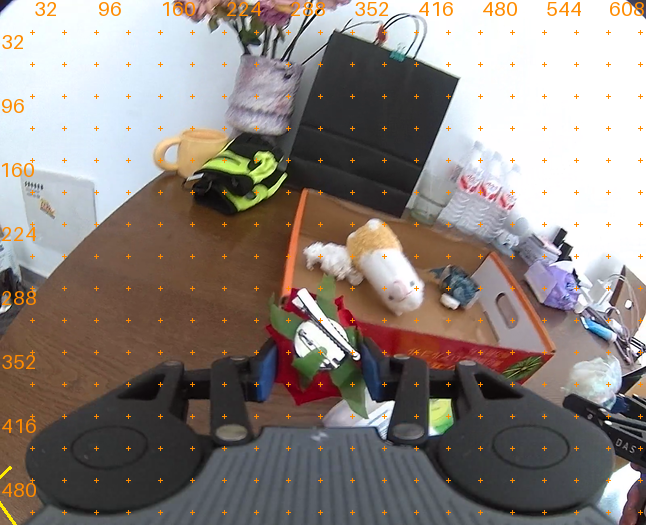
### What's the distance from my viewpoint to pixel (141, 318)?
around 0.246 m

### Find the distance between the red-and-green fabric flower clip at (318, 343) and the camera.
around 0.132 m

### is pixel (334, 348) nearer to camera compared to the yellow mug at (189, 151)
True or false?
true

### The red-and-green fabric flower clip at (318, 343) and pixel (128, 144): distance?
around 0.793 m

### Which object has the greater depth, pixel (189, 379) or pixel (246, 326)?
pixel (246, 326)

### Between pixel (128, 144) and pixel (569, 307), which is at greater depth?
pixel (128, 144)

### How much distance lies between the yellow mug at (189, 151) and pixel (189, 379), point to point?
around 0.490 m

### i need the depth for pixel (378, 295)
around 0.351 m

